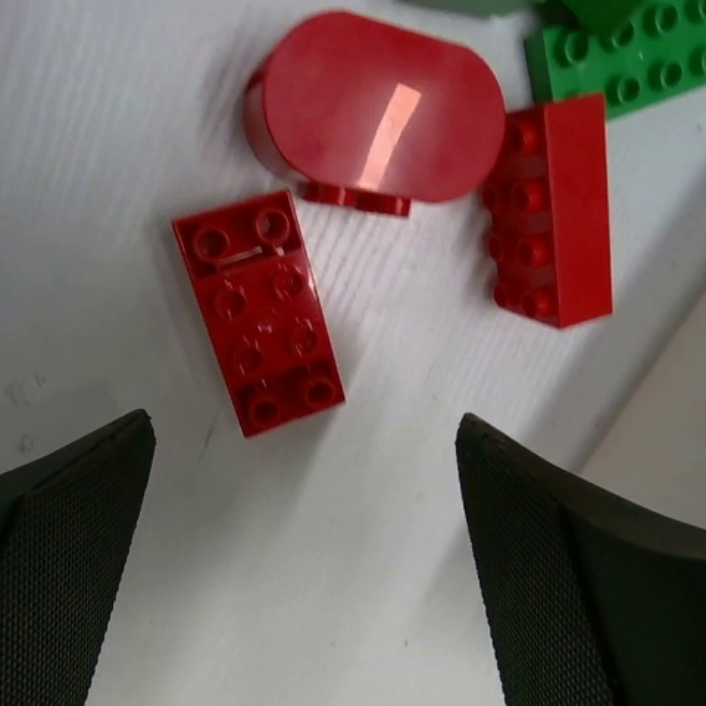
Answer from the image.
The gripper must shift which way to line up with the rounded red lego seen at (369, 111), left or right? Hmm, right.
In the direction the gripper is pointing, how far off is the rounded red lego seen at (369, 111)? About 5.0 cm, forward only.
